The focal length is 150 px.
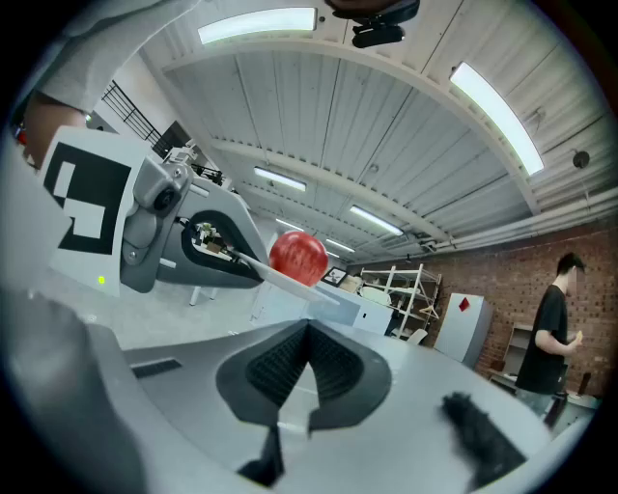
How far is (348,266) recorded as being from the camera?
5366mm

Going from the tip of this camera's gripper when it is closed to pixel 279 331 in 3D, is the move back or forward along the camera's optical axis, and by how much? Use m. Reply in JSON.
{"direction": "back", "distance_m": 0.020}

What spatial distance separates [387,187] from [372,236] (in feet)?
6.815

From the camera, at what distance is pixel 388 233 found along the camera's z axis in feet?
11.665

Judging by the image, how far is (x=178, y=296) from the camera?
1575 millimetres

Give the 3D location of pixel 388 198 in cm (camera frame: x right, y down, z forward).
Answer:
(146.6, -90.9, 251.1)

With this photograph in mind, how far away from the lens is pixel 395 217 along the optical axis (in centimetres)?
282.1

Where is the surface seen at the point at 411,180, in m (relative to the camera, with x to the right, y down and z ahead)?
(1.560, -1.014, 1.897)

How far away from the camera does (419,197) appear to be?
211.0 centimetres

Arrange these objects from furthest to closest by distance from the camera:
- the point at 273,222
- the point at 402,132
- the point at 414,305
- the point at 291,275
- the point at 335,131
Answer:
the point at 273,222 → the point at 414,305 → the point at 335,131 → the point at 402,132 → the point at 291,275

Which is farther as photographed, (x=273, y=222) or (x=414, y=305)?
(x=273, y=222)

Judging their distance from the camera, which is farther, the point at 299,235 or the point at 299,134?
the point at 299,134

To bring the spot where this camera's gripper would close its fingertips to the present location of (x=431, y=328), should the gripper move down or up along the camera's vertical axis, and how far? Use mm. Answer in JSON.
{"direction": "down", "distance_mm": 1391}

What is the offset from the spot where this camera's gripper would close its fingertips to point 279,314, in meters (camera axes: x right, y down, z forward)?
(-0.130, 0.242, 0.487)

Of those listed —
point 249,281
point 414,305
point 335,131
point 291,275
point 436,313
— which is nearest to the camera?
point 249,281

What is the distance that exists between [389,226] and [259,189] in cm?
350.8

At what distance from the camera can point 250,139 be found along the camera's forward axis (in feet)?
7.449

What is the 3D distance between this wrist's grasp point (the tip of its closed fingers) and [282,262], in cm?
7.0

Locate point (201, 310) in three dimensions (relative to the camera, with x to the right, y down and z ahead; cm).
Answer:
(-144.1, 84.2, 156.7)

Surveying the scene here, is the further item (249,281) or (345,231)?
(345,231)

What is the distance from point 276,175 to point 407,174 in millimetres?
2236

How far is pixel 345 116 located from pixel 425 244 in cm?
302.5

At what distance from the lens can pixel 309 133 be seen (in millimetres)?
1849

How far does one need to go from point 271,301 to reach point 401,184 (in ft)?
8.372

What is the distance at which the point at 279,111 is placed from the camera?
159.4cm

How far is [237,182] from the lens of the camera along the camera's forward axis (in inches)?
150.30

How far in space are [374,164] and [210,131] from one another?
10.766 feet
